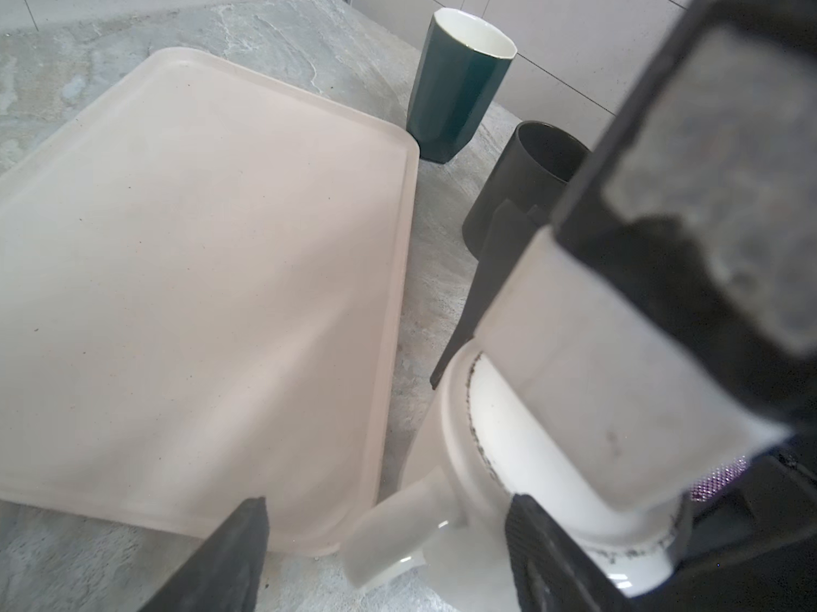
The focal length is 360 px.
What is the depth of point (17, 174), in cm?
24.3
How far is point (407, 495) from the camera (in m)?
0.111
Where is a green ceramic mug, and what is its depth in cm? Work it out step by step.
Location: (468, 52)
Edge pixels: (417, 70), (487, 107)
Size in pixels = sqrt((487 - 417)**2 + (107 - 70)**2) = 79 px
Physical size ~ 7.4 cm
Distance = focal length * physical size / size in pixels = 360 * 7.4 / 79 = 33.7 cm
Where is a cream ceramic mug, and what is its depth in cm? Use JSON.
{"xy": [483, 454], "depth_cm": 10.5}
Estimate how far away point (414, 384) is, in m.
0.247
